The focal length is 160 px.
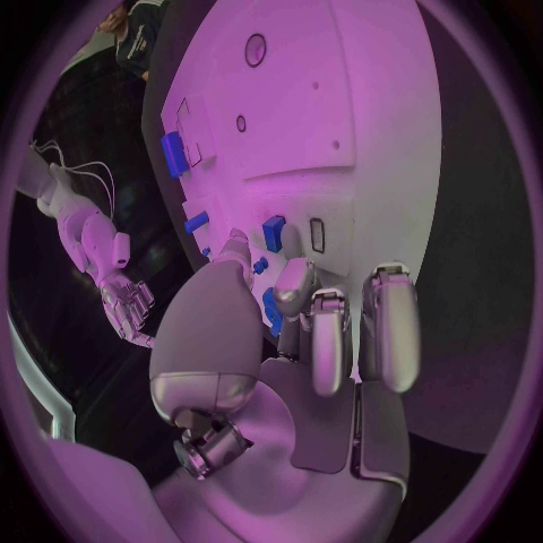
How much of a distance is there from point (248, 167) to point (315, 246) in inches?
3.28

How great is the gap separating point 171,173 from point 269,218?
0.20 m

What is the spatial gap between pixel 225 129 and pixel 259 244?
10.7 cm

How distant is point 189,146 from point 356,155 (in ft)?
0.64

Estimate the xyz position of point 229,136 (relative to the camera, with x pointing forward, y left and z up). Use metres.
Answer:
(0.125, 0.044, 0.106)

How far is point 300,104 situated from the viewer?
75 millimetres

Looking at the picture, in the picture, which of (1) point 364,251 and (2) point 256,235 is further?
(2) point 256,235

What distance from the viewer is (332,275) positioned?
0.13 meters

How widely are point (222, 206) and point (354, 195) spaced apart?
172 millimetres

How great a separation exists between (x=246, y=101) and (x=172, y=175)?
0.18 m

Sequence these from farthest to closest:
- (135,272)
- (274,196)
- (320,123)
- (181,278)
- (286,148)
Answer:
(181,278), (135,272), (274,196), (286,148), (320,123)

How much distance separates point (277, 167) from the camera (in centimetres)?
11.0

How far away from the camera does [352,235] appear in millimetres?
103

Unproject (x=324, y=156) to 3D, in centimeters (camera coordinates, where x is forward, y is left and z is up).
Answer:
(8.4, -3.2, 5.8)

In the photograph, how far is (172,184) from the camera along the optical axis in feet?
1.05

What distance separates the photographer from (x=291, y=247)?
0.408 feet

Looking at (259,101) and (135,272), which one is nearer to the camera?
(259,101)

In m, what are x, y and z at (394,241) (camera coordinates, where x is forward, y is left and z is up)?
(0.084, -0.081, 0.016)

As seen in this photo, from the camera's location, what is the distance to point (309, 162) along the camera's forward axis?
0.303ft

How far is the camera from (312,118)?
76mm

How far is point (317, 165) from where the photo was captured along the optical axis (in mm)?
90

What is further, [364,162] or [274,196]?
[274,196]

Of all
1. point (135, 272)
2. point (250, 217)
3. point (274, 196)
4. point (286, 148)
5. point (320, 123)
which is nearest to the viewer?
point (320, 123)
